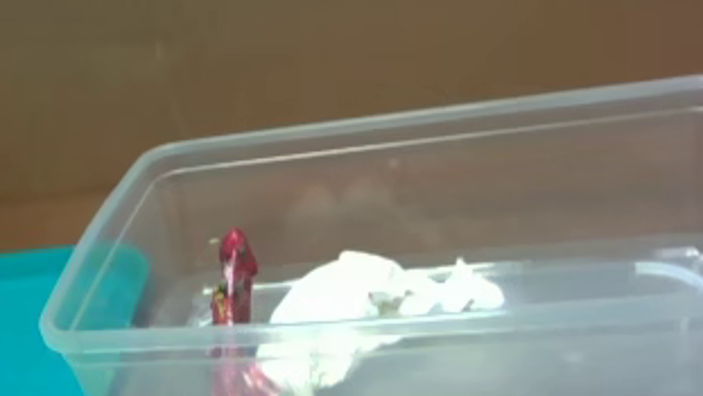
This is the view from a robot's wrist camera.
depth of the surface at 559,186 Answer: around 0.430 meters
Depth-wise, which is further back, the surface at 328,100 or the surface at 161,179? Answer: the surface at 328,100
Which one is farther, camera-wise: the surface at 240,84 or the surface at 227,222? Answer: the surface at 240,84
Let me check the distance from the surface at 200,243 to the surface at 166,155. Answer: around 0.062 meters
